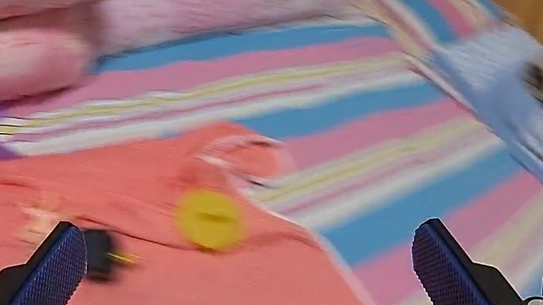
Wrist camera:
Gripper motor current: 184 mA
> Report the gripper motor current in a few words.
It reads 184 mA.
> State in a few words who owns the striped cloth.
Can't tell from the photo.
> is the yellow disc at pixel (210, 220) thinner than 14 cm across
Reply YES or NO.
YES
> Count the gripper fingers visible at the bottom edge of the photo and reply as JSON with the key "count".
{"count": 2}
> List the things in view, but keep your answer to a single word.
Fabrics
